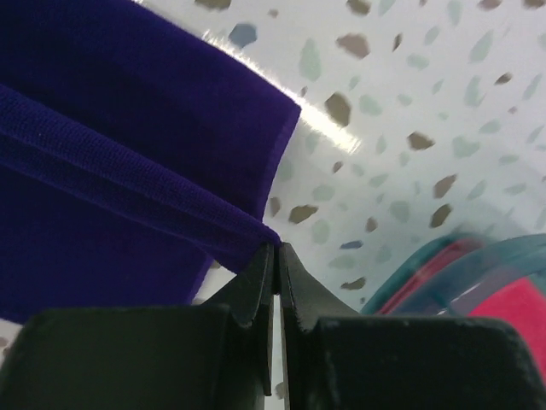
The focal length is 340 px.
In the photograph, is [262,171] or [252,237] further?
[262,171]

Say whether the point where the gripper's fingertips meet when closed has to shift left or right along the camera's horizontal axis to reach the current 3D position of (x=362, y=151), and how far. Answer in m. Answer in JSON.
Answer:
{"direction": "right", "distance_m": 0.056}

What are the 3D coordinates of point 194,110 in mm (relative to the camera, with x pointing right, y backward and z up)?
(-48, -187, 56)

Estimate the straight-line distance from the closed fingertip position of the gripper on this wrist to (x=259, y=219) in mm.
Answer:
67

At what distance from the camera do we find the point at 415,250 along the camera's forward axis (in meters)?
0.26

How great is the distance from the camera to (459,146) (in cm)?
23.2

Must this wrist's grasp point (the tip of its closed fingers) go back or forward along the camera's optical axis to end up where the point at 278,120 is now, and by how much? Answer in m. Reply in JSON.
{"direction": "forward", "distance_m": 0.052}

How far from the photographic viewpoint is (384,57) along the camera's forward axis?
203 millimetres

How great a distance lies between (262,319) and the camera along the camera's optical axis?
73 mm

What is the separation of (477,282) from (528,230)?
5.57 inches

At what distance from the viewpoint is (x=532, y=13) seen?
8.21 inches

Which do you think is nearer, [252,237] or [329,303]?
[329,303]

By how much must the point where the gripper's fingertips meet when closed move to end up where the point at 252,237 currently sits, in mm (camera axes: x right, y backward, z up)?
(-11, -7, 5)

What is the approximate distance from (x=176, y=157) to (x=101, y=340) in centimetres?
16.9

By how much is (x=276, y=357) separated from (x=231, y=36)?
23.1 centimetres

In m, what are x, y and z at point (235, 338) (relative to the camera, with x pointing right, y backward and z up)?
(-0.006, -0.041, -0.016)

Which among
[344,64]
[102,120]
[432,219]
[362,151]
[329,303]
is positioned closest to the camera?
[329,303]

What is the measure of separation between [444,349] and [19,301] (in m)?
0.27

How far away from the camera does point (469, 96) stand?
0.723 feet

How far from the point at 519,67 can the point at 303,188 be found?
164 mm

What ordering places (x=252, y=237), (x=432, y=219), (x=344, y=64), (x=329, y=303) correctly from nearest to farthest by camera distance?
(x=329, y=303), (x=252, y=237), (x=344, y=64), (x=432, y=219)

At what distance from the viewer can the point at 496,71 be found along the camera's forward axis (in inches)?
8.57

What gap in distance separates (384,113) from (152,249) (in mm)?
176

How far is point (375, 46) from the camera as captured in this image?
20.0cm

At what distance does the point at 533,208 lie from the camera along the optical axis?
0.854 feet

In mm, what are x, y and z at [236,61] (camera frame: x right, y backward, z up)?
(-24, -189, 84)

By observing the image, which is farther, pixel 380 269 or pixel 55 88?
pixel 380 269
